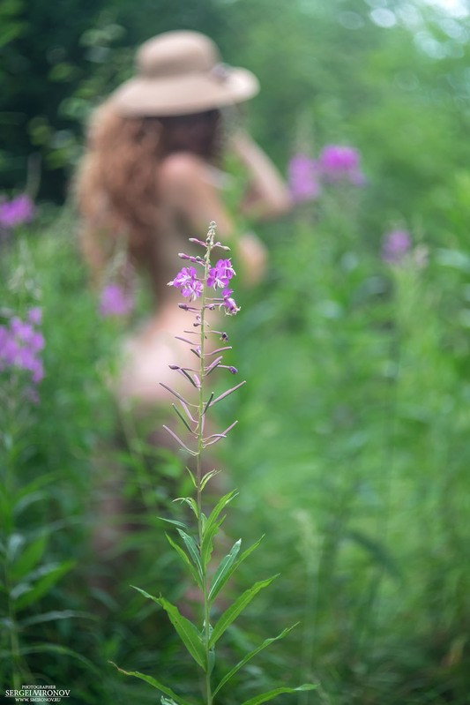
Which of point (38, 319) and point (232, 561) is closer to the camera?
point (232, 561)

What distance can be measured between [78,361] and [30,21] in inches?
222

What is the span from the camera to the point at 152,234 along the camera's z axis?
3.38 metres

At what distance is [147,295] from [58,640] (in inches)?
70.0

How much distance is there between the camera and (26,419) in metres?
2.29

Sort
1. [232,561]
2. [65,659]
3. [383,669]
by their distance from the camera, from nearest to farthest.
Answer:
1. [232,561]
2. [65,659]
3. [383,669]

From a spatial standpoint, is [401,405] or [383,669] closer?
[383,669]

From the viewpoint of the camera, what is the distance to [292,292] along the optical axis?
3.65 metres

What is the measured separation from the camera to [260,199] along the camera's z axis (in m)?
3.98

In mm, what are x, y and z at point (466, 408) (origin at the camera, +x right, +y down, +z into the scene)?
(786, 191, 2951)

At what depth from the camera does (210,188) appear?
126 inches

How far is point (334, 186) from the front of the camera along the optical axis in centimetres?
304

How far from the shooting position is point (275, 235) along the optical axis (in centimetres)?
1141

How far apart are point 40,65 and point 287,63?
5505mm

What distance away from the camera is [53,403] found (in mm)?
2434

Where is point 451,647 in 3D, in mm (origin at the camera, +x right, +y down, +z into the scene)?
(663, 904, 2672)

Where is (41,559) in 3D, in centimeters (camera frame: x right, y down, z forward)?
(-51, 55, 229)

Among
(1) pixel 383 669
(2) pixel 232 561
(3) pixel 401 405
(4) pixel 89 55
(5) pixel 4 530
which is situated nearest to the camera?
(2) pixel 232 561

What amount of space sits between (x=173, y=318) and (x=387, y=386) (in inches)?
35.2

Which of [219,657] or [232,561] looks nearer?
[232,561]

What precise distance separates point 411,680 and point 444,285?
138 centimetres

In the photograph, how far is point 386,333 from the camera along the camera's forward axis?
3.44m

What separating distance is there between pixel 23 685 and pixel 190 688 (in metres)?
0.52
